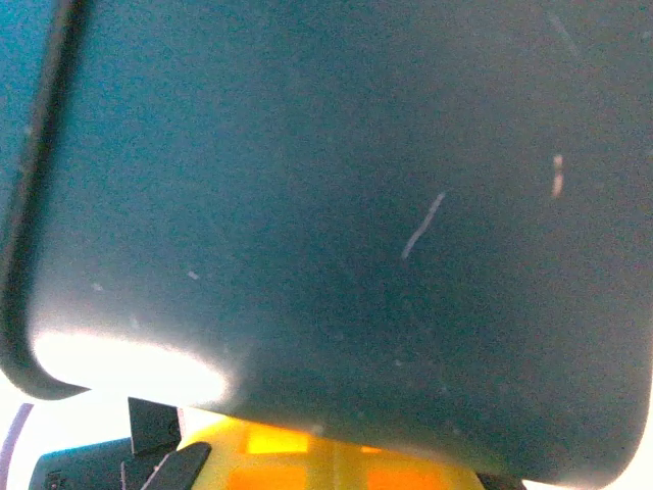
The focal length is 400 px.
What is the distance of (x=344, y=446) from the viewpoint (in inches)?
2.45

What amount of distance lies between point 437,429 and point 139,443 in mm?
141

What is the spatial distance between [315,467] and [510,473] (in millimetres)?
28

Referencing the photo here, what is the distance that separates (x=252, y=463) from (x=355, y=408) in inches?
0.68

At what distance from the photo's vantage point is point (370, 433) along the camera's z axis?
0.198 ft

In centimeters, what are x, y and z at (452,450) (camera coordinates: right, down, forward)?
(1.9, 3.0, 6.0)

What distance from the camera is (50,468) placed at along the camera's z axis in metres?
0.205

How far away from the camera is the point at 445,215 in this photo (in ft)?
0.224

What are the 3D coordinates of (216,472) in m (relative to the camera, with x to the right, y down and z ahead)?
(-0.016, 0.032, 0.057)

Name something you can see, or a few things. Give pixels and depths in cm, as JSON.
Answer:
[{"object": "tin box", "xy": [357, 204], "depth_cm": 7.0}]

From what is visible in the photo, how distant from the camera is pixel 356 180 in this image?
0.228 ft

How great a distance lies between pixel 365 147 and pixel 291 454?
5.1cm

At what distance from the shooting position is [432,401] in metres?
0.058

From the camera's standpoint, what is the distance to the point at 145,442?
15.6 centimetres

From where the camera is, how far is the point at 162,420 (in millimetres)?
162
